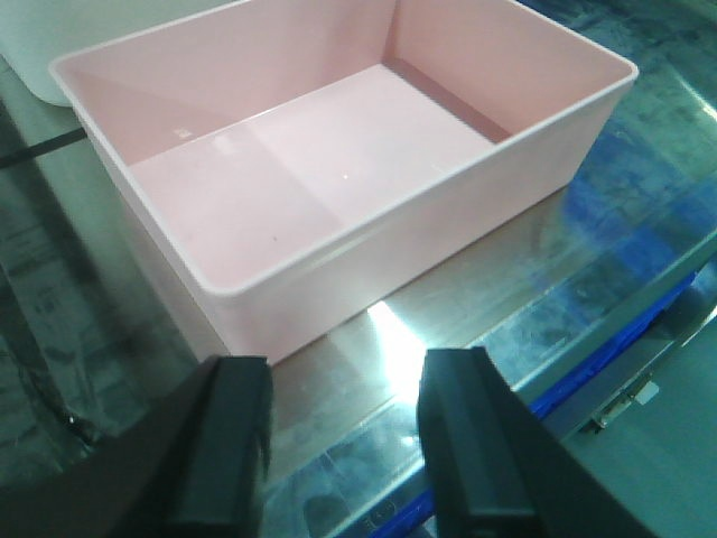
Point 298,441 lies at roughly 11.8 in from the camera.
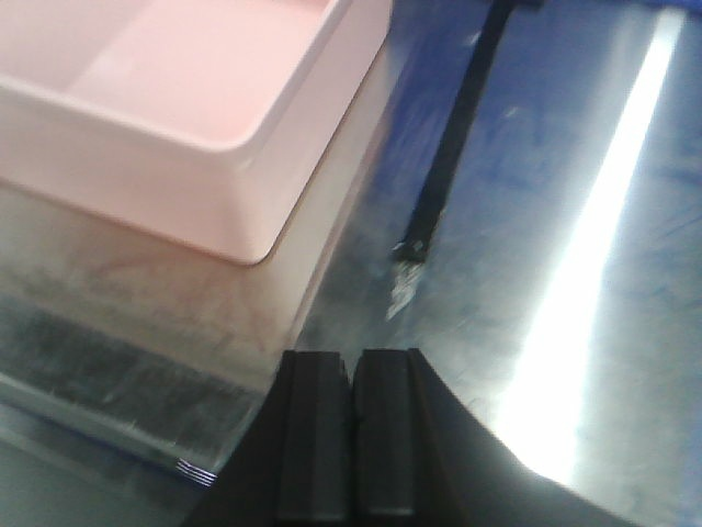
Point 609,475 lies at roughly 9.7 in from the camera.
